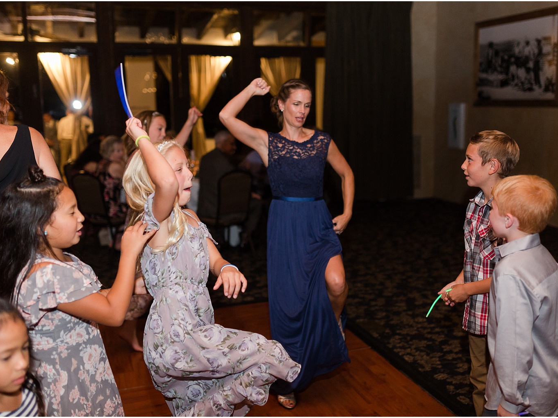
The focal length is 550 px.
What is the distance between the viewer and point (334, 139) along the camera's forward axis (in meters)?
8.76

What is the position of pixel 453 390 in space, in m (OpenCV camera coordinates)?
(0.93, 0.97, 2.93)

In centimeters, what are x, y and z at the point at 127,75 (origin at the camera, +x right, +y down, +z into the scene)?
(-223, -197, 815)

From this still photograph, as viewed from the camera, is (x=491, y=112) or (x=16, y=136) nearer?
(x=16, y=136)

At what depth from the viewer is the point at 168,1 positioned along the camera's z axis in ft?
25.9

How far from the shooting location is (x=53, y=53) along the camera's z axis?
7661mm

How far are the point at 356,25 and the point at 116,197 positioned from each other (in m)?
5.02

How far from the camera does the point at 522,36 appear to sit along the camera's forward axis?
7.34 metres

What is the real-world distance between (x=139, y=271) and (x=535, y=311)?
1.42 metres

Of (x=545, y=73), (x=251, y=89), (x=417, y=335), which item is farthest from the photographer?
(x=545, y=73)

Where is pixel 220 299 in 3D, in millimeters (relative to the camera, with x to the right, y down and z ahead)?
(-488, 758, 4598)

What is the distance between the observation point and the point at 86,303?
1.65m

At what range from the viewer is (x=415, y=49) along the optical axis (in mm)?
9201

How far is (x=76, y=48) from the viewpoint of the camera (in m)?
7.67

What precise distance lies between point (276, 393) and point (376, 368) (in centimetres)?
68

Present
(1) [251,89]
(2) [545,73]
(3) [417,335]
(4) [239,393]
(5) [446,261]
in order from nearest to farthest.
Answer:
(4) [239,393]
(1) [251,89]
(3) [417,335]
(5) [446,261]
(2) [545,73]

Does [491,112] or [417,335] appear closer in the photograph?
[417,335]

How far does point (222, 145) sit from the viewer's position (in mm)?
6247

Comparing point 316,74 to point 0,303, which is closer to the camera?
point 0,303

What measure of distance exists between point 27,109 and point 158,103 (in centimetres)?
182

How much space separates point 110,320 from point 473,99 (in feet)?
25.8

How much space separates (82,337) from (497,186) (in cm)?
141

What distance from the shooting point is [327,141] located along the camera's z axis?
3.23 meters
